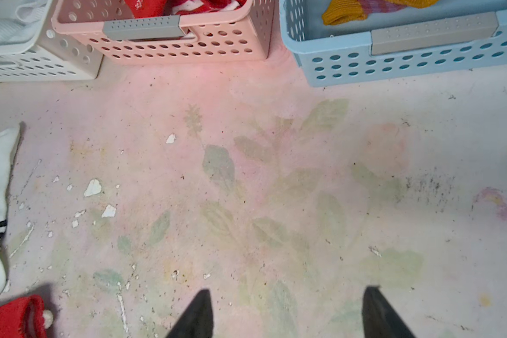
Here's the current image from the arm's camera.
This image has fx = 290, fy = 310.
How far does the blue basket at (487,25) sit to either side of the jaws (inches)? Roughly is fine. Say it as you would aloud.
right by five inches
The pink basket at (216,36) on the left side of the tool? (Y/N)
Y
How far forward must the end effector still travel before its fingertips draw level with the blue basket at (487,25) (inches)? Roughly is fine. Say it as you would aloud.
six inches
